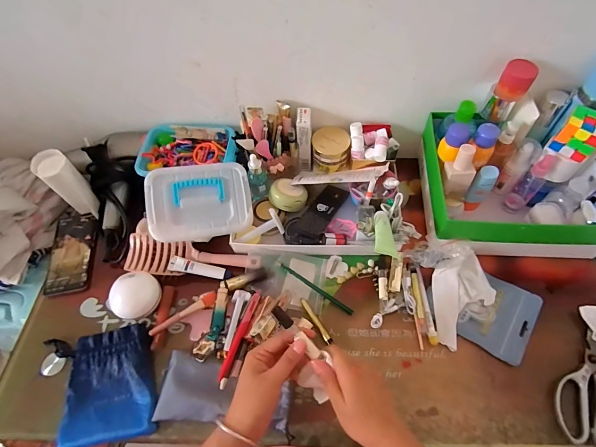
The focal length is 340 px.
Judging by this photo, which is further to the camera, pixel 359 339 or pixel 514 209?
pixel 514 209

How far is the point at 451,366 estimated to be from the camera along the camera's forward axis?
19.80 inches

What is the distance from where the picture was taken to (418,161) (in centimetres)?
70.1

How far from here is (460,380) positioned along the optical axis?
493mm

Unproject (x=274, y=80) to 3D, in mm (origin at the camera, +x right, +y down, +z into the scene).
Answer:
(-40, -258, 616)

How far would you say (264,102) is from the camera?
633 mm

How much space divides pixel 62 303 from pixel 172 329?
0.193m

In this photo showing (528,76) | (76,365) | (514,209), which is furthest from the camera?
(514,209)

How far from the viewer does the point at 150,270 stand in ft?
1.922

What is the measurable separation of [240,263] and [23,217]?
1.364 ft

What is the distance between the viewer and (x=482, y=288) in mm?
537

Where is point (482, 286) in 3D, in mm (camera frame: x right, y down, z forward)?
(307, 104, 539)

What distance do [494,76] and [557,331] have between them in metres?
0.430

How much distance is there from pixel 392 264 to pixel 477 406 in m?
0.241

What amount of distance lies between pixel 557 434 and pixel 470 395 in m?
0.118

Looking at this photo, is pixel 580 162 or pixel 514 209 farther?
pixel 514 209

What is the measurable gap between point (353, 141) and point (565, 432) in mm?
542

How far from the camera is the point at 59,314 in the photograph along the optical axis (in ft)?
1.918

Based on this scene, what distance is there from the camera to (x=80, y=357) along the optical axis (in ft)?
1.788

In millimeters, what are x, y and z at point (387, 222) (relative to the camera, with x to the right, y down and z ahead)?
(143, -2, 525)

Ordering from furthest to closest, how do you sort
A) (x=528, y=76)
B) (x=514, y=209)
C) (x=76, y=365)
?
1. (x=514, y=209)
2. (x=76, y=365)
3. (x=528, y=76)

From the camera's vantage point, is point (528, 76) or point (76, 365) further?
point (76, 365)

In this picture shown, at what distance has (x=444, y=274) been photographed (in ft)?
1.801
